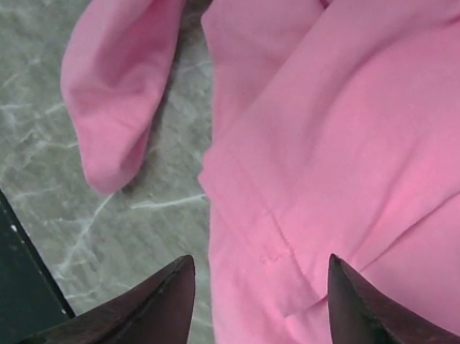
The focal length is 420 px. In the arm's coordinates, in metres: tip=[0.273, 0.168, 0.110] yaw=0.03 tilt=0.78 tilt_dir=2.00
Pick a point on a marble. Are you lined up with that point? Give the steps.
Marble: pixel (0, 18)
Where the gripper would land if lowered vertically: (328, 220)
Error right in the picture ~ -0.249 m
Error up in the picture ~ 0.133 m
Picture right, in the arm's axes = (cos(yaw), sin(yaw)) = (cos(0.03), sin(0.03)) = (1.000, 0.030)
Picture up, in the arm's axes = (-sin(yaw), cos(yaw)) = (-0.030, 1.000)
Move = error right * picture right + error up * picture up = -0.249 * (1.000, 0.030) + 0.133 * (-0.030, 1.000) = (-0.253, 0.126) m
Target = tip + move = (0.273, 0.168) + (-0.253, 0.126) = (0.020, 0.294) m
Distance to move = sqrt((-0.253)**2 + 0.126**2) = 0.283 m
Lined up (within 0.02 m)? 0.283 >= 0.02, so no
